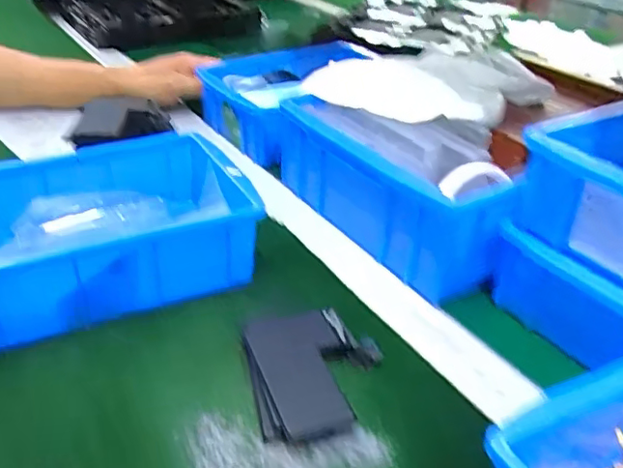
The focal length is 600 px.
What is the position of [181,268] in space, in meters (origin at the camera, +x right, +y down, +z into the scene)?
(-0.082, 0.022, 0.369)

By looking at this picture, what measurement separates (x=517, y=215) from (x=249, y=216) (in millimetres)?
161

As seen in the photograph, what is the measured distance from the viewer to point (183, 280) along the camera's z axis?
0.38 meters

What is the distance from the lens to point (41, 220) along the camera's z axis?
0.43m

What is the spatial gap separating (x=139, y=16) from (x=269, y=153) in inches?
20.93

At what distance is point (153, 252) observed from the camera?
35.1 centimetres

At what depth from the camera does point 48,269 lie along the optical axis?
318 mm

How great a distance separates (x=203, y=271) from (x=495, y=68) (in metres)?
0.35

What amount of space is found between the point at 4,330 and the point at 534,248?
31.4 cm

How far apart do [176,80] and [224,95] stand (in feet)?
0.27

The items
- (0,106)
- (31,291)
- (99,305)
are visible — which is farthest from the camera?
(0,106)

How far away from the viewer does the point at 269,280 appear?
1.385ft

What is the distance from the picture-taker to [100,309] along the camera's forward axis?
1.180 ft

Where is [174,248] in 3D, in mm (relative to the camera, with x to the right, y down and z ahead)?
(-84, 9, 356)

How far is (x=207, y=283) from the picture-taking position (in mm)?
386

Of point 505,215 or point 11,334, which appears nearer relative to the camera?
point 11,334

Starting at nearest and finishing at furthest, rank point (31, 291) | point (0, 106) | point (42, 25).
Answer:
point (31, 291) < point (0, 106) < point (42, 25)

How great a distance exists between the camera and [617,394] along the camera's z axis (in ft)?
0.91

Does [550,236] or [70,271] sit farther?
[550,236]

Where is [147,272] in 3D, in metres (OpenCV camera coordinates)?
(-0.101, 0.024, 0.359)

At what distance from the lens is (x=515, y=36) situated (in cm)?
101.8

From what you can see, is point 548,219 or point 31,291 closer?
point 31,291

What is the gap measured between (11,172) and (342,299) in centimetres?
25.0
